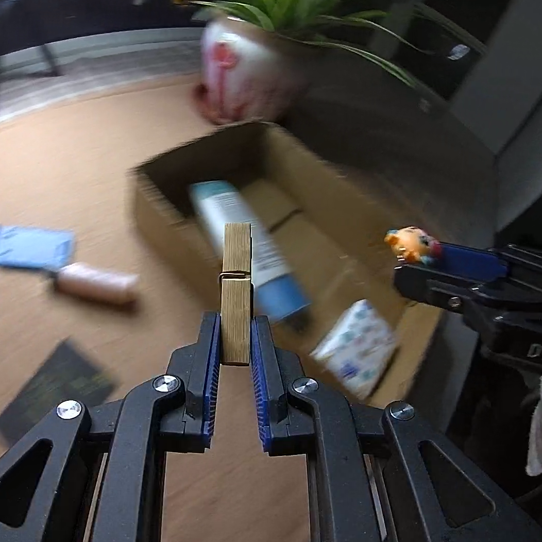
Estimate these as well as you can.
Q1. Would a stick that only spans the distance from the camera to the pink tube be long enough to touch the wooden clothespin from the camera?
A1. Yes.

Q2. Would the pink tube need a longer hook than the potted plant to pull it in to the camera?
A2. No.

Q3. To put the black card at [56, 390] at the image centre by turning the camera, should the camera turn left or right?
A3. Left.

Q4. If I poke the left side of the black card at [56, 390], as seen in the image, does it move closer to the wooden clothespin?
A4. Yes.

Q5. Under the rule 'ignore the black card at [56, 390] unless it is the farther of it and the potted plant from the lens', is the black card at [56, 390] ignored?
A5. Yes.

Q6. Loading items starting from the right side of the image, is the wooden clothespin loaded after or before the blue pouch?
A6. Before.

